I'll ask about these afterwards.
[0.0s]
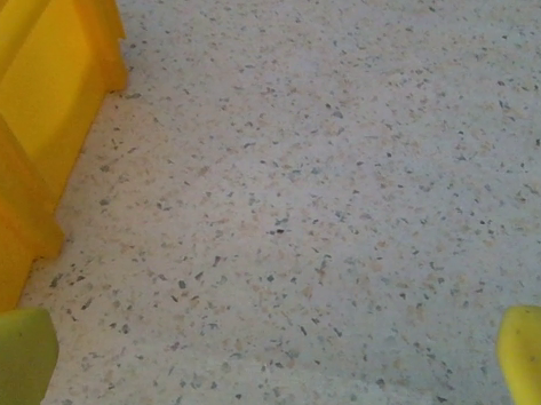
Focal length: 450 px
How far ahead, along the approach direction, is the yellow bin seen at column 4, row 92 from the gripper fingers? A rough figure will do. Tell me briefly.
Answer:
I'd say 0.07 metres.
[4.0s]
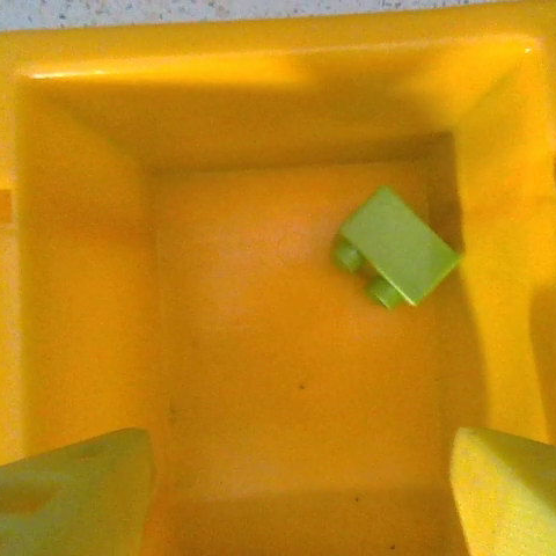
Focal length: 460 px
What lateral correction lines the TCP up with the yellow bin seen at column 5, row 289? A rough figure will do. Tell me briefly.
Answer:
About 0.06 metres left, I think.
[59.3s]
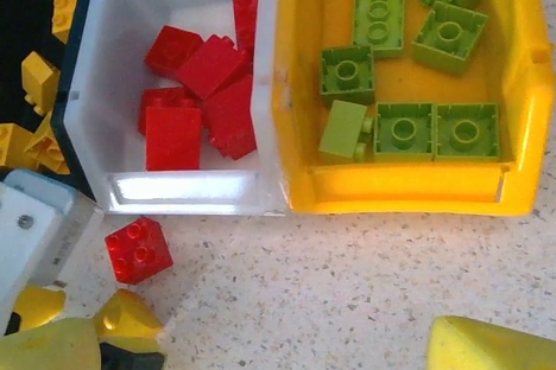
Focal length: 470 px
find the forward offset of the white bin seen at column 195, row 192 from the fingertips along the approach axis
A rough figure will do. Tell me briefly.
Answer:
That'd be 0.17 metres.
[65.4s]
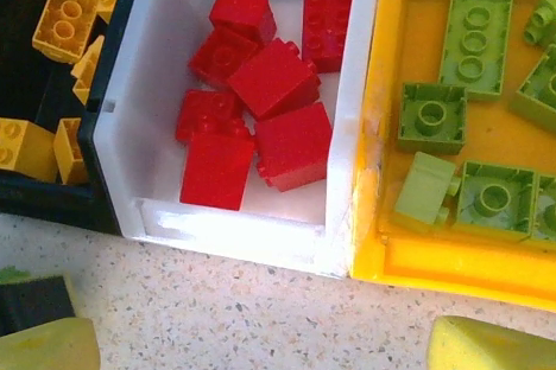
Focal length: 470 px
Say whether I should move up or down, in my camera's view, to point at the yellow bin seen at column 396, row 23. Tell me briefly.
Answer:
Direction: up.
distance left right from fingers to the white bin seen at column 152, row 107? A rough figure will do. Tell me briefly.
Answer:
I'd say 0.06 metres left.
